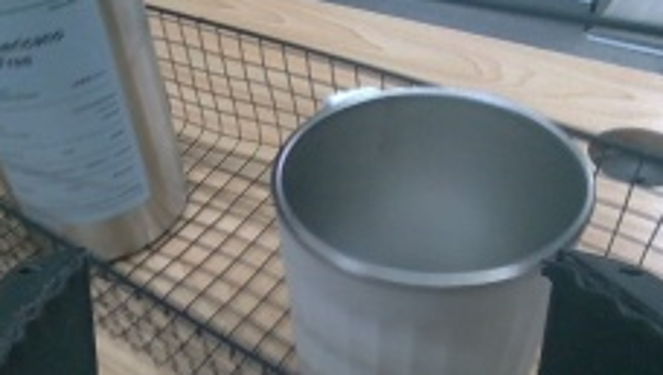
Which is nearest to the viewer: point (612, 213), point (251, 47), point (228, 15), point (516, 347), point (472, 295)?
point (472, 295)

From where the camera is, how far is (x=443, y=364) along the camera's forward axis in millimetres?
169

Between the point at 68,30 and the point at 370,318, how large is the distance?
15.3 cm

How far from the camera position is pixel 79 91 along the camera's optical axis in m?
0.240

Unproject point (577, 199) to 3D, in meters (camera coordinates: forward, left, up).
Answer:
(0.180, -0.066, -0.004)

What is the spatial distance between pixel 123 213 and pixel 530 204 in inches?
6.84

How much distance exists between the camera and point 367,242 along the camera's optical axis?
241 mm

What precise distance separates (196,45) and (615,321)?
1.399 feet

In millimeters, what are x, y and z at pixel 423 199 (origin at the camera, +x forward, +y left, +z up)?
(235, -32, -5)

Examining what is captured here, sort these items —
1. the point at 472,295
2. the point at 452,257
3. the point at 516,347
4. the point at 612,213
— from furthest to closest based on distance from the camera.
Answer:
1. the point at 612,213
2. the point at 452,257
3. the point at 516,347
4. the point at 472,295

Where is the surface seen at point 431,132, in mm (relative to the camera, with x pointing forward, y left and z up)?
(221, -33, 18)

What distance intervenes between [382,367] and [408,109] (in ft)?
0.287

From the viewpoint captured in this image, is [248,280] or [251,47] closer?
[248,280]

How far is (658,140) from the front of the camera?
1.177ft

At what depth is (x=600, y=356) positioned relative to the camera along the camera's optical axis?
3.38 inches

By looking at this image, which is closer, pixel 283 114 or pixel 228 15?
pixel 283 114

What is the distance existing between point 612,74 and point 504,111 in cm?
24.1

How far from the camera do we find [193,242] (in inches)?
12.03

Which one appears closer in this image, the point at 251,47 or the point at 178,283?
the point at 178,283

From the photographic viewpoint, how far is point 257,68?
43.6 cm

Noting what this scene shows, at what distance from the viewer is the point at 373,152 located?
0.223 metres

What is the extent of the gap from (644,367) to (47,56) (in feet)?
0.711

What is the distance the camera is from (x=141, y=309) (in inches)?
10.89
